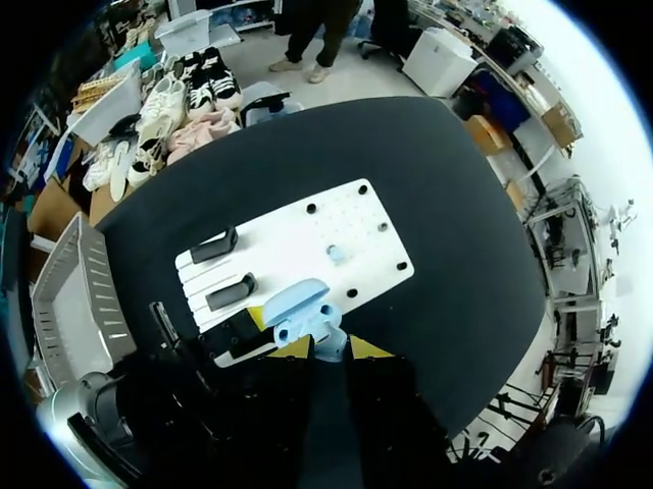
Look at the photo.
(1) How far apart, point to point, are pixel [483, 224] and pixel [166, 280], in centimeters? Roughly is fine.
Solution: 55
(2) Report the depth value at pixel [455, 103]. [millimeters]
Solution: 1553
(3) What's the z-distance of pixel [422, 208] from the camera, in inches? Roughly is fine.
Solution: 13
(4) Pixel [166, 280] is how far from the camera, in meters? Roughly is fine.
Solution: 0.24
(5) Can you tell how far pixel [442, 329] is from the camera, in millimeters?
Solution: 295
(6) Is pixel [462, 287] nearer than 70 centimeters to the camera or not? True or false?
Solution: true
